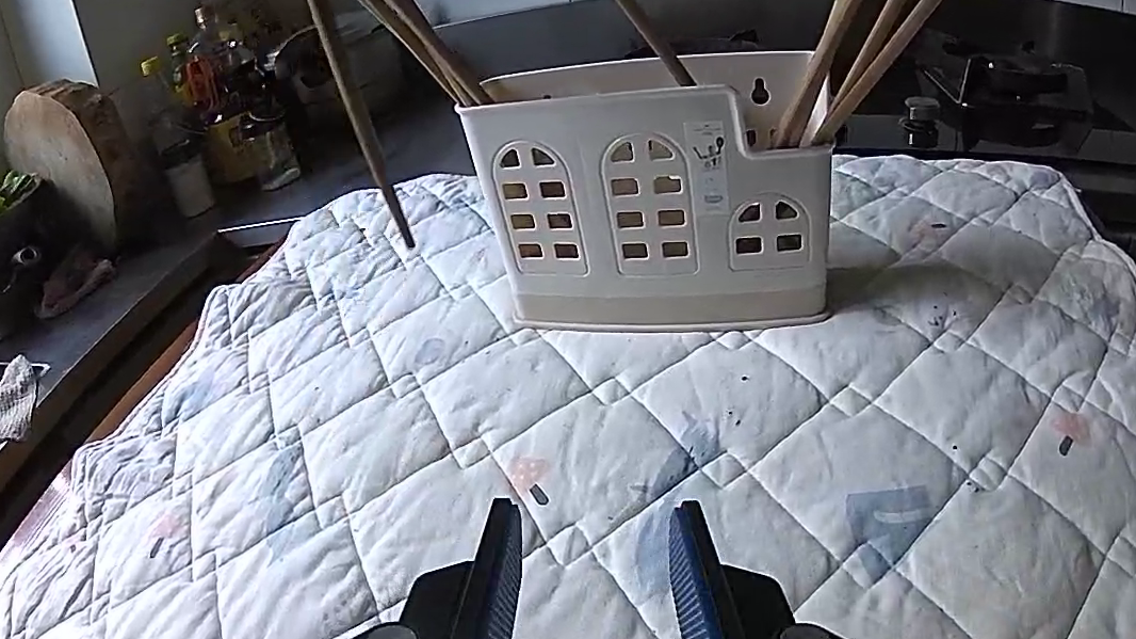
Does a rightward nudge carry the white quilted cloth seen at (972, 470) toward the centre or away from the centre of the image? Away from the centre
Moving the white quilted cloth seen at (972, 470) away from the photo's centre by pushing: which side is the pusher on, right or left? Left
